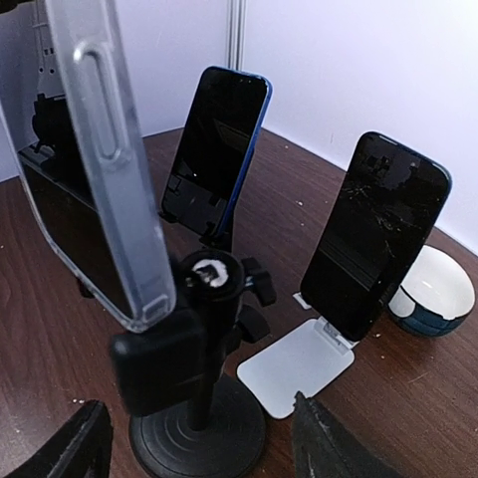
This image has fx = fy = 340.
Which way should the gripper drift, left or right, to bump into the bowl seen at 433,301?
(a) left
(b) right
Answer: b
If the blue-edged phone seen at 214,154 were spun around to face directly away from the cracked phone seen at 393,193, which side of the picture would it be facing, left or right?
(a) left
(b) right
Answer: a
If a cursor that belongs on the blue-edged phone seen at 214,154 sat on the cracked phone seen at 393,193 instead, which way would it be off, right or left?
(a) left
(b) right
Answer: b
